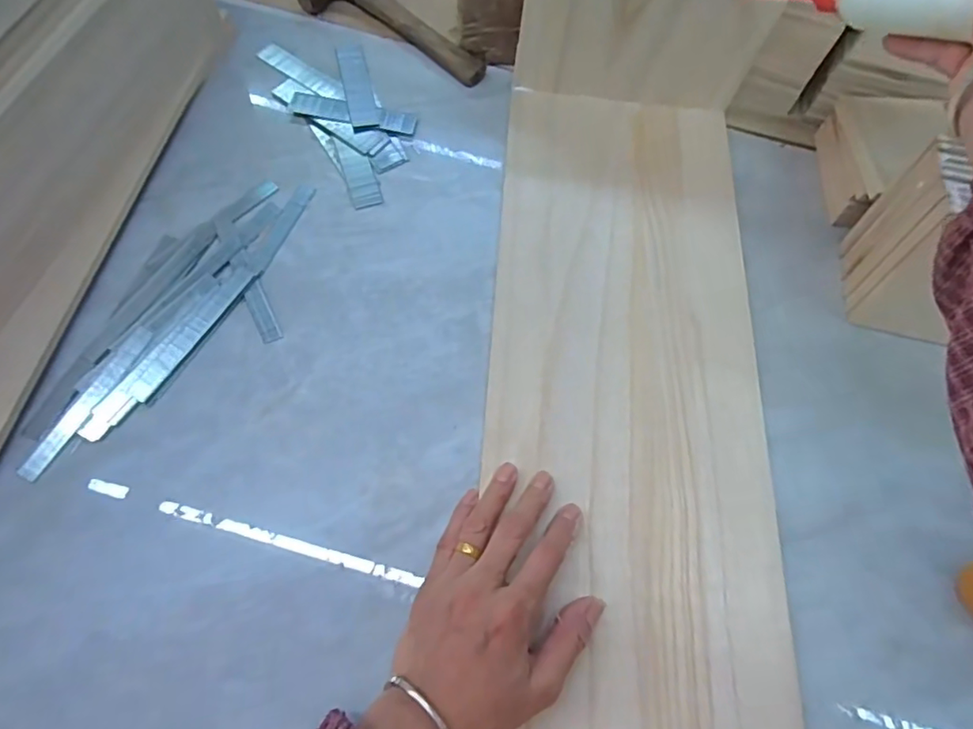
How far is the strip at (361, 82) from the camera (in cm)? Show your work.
Edges: (350, 45), (367, 129)
Real size: about 7.7 cm
Size in the image = sqrt((367 - 350)^2 + (129 - 45)^2) = 86 px
Focal length: about 560 px
Depth = focal length * real size / size in the image = 560 * 7.7 / 86 = 50.1 cm
